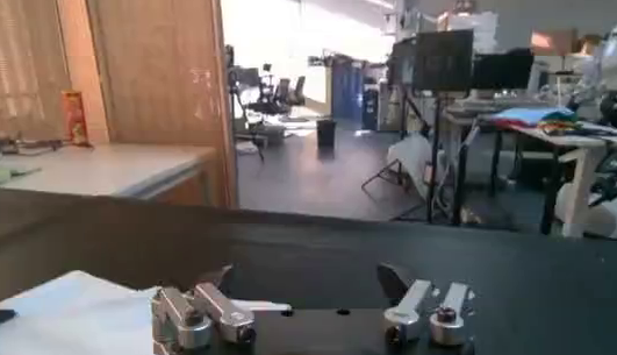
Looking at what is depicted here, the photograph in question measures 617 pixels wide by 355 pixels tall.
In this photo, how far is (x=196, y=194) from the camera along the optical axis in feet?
4.572

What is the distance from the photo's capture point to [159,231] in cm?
65.2

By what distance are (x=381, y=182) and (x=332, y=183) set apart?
488mm

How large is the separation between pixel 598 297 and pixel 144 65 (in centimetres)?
161.6

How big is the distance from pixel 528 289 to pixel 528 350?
0.126m

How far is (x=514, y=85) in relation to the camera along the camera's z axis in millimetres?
4023

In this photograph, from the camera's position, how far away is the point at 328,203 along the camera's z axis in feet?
10.728

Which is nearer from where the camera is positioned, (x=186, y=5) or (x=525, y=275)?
(x=525, y=275)

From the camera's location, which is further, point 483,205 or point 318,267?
point 483,205

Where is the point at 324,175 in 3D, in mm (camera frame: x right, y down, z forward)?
(169, -25, 4156)

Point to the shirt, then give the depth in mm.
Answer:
(66, 325), 366 mm

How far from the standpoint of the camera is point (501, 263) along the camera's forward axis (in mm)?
547

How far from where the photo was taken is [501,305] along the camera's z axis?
1.491 ft

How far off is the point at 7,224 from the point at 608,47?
11.120ft

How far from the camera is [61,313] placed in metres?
0.384

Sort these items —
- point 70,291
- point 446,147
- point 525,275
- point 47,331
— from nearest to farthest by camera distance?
point 47,331 → point 70,291 → point 525,275 → point 446,147

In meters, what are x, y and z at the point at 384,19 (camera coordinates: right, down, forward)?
(1.287, -2.711, 6.584)

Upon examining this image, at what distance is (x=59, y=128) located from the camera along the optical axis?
187.2 centimetres
